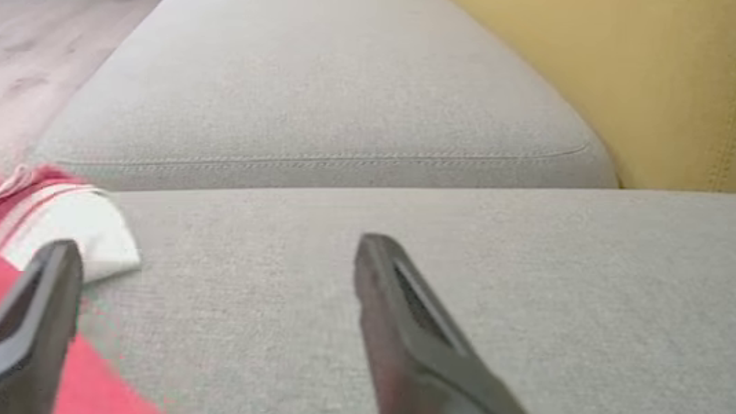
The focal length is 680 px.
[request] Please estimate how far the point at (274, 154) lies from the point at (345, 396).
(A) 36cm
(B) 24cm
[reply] (A) 36cm
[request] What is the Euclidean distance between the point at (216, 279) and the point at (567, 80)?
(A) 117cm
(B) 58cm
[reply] (B) 58cm
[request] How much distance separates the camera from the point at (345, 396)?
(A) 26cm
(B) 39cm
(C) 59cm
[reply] (A) 26cm
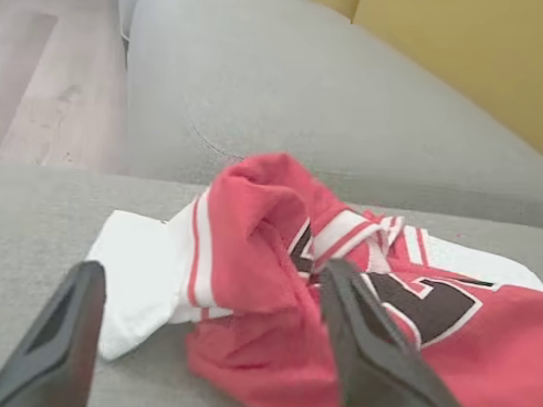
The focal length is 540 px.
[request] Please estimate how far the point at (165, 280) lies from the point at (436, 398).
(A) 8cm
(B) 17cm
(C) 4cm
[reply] (B) 17cm
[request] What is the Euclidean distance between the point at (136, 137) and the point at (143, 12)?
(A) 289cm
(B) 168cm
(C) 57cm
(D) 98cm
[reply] (C) 57cm
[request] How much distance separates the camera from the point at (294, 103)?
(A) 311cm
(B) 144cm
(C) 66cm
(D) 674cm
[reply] (C) 66cm
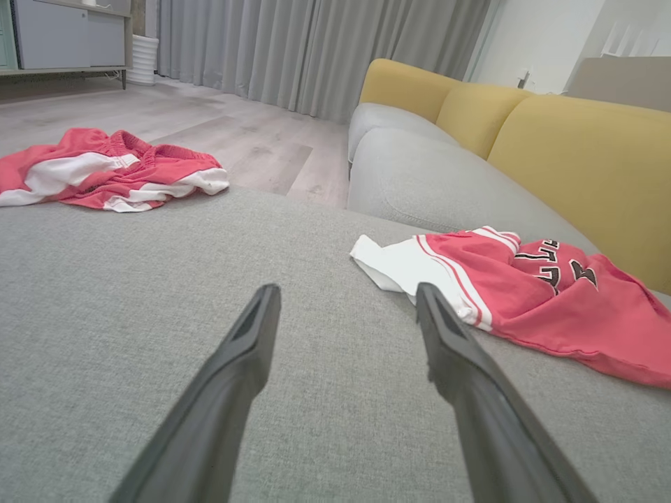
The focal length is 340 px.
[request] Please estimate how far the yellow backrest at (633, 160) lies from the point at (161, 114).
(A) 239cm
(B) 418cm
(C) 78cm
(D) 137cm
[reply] (A) 239cm
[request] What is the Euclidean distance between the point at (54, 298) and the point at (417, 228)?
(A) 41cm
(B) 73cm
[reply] (A) 41cm
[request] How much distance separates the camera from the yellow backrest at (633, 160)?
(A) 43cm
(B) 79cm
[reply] (B) 79cm
